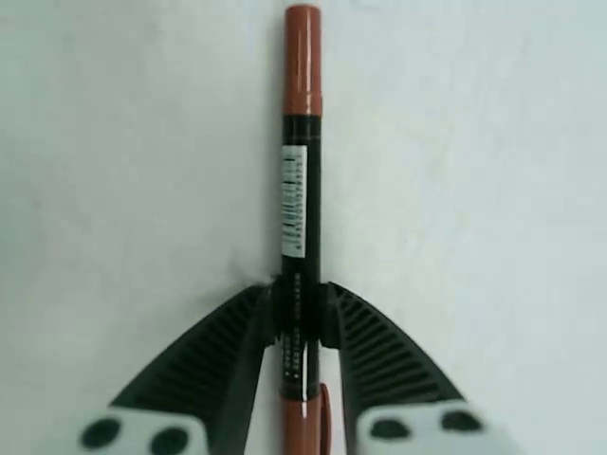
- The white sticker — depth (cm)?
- 12.7 cm.
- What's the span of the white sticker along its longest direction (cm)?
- 3.3 cm.
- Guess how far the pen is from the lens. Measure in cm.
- 12.5 cm.
